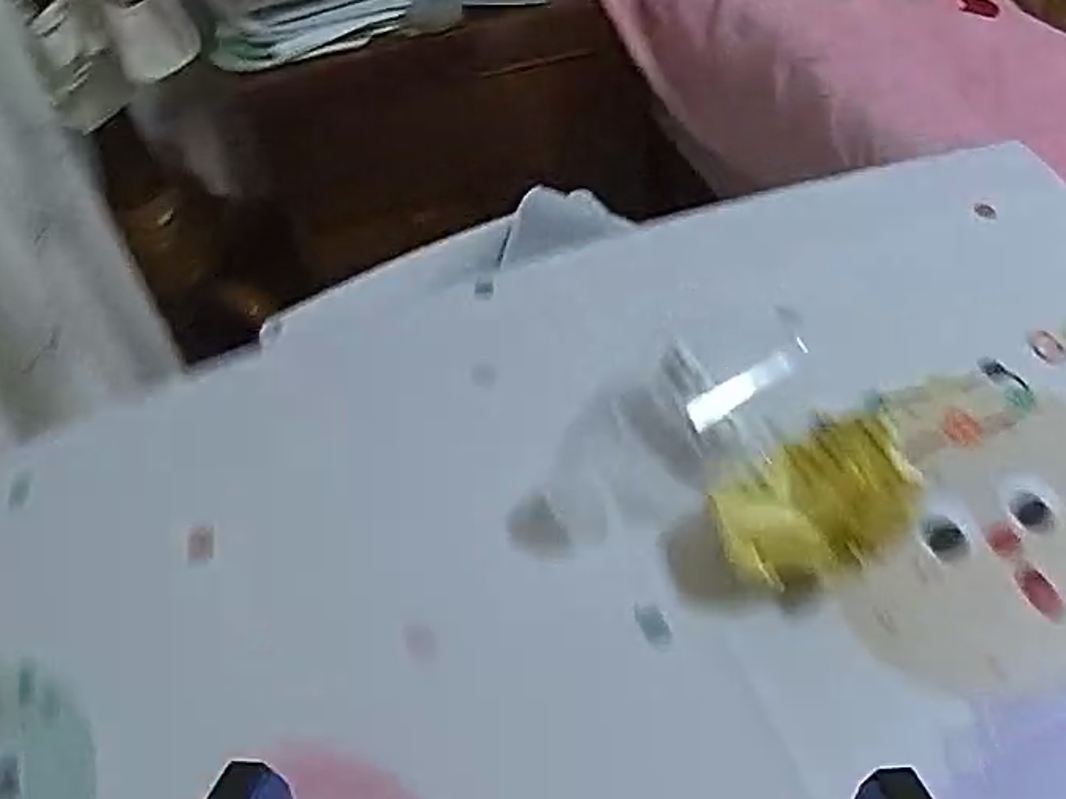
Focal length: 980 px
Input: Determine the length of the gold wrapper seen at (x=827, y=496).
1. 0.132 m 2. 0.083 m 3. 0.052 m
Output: 2
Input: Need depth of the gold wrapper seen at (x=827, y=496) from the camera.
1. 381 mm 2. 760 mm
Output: 1
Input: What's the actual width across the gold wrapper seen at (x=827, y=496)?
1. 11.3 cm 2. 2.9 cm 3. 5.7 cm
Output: 3
